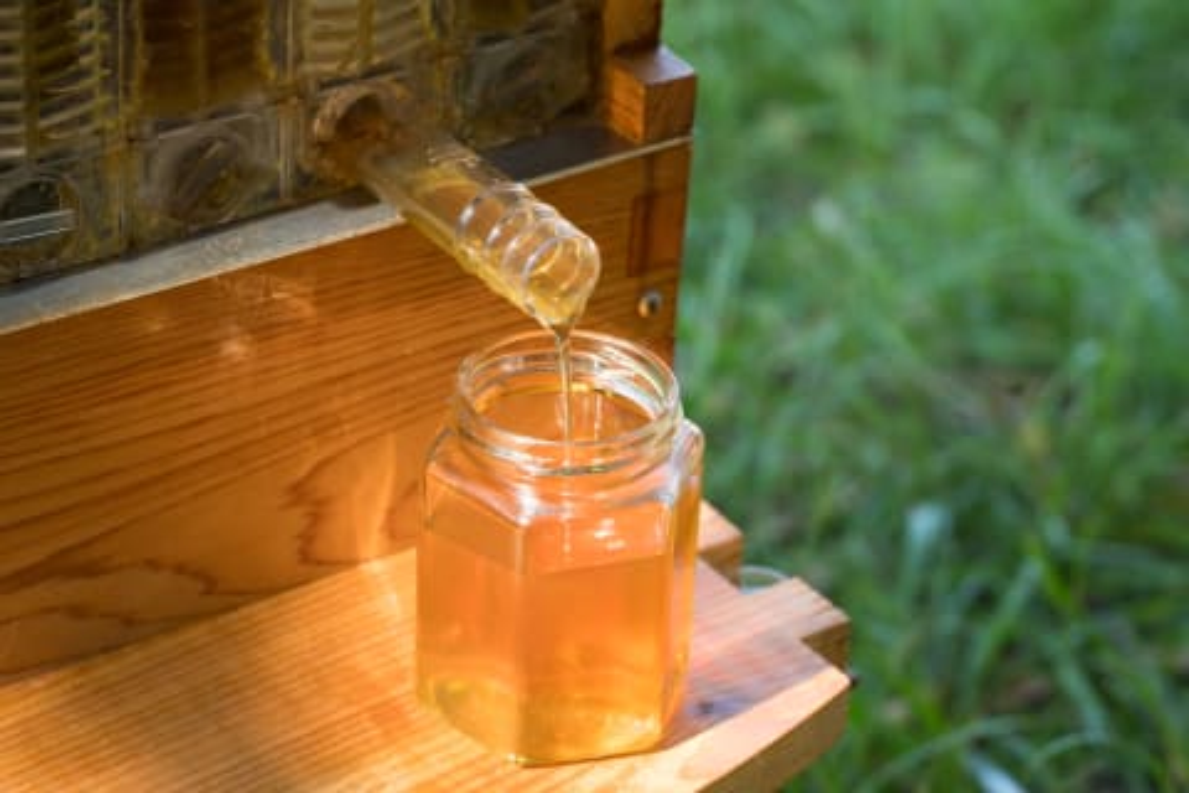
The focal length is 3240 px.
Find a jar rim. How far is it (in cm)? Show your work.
Location: (588, 368)
Endpoints: (457, 397), (679, 402)
Span in the image = √((679 − 457)² + (402 − 397)²) = 222 px
Real span ≈ 6.1 cm
Depth = focal length × real span ÷ span in the image = 3240 × 6.1 ÷ 222 = 89.0 cm
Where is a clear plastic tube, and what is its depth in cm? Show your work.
Location: (459, 201)
Endpoints: (328, 102), (585, 298)
Span in the image = √((585 − 328)² + (298 − 102)²) = 323 px
Real span ≈ 8.7 cm
Depth = focal length × real span ÷ span in the image = 3240 × 8.7 ÷ 323 = 87.3 cm
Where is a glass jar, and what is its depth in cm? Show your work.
Location: (561, 551)
Endpoints: (546, 759), (575, 333)
Span in the image = √((575 − 546)² + (759 − 333)²) = 427 px
Real span ≈ 11.4 cm
Depth = focal length × real span ÷ span in the image = 3240 × 11.4 ÷ 427 = 86.5 cm
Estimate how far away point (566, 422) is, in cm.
88.1
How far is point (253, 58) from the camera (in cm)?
86.0
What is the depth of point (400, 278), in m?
0.906
